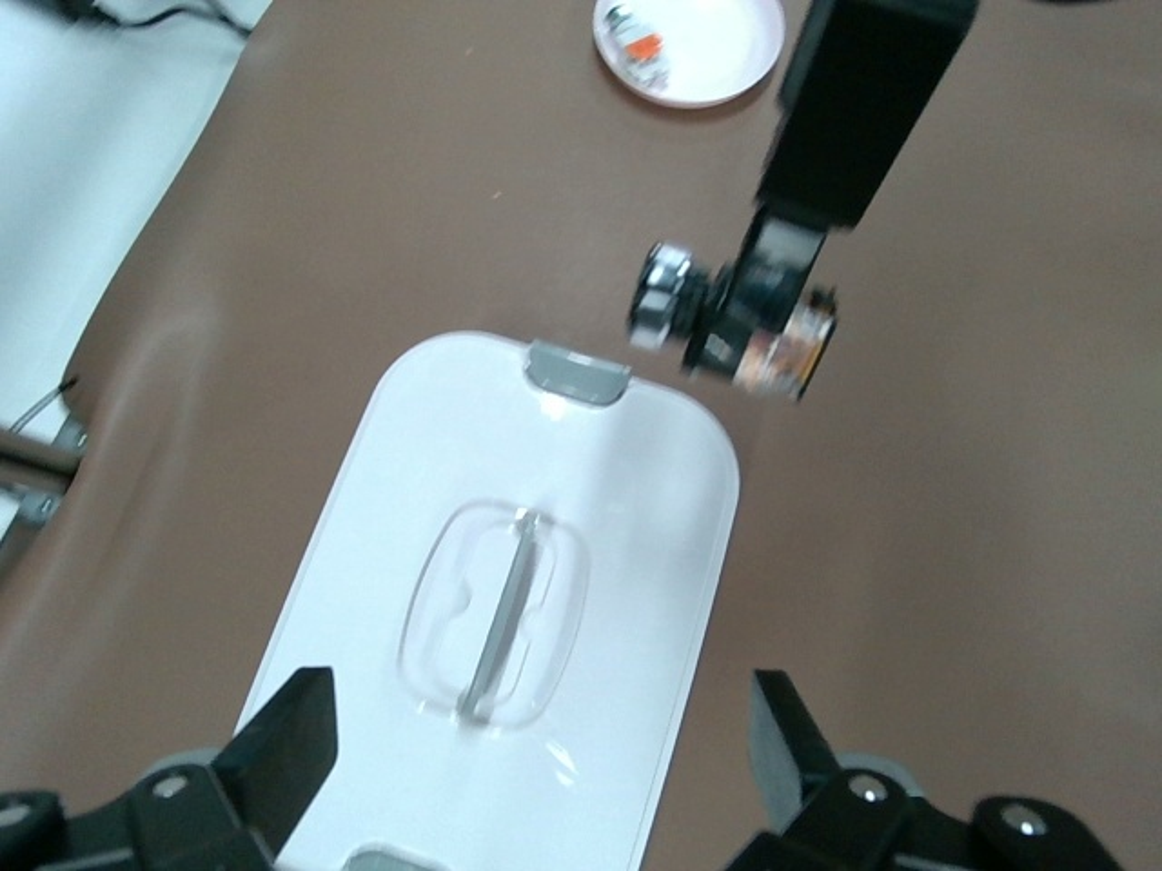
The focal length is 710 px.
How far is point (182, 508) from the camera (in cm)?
56.9
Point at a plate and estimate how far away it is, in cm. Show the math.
Location: (719, 44)
Edges: (601, 54), (777, 54)
Span in the image = 777 - 601 = 176 px
True span ≈ 17.2 cm
Depth = focal length * true span / span in the image = 710 * 17.2 / 176 = 69.4 cm
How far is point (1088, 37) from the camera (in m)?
0.71
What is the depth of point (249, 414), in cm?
59.0
